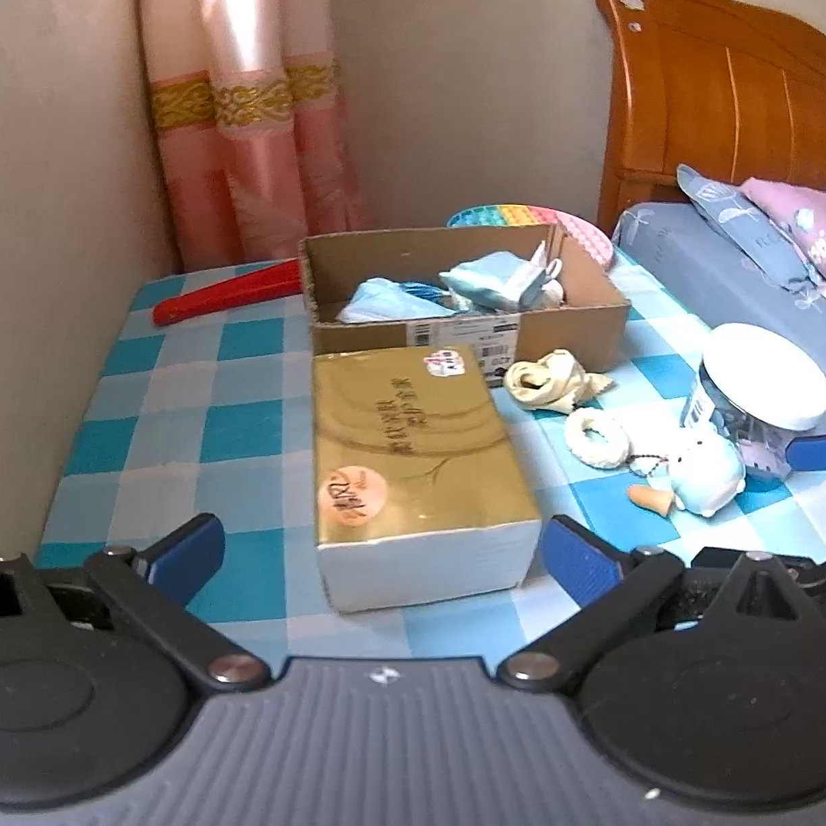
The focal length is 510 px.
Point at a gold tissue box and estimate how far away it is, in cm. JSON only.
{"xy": [425, 508], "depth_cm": 20.2}
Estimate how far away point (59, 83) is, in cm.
28.7
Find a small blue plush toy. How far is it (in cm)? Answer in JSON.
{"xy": [704, 463], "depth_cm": 23.8}
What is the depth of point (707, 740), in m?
0.04
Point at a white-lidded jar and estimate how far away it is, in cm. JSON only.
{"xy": [761, 389], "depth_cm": 23.8}
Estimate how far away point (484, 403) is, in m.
0.25
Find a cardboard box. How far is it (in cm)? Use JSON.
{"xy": [334, 263], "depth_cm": 40.6}
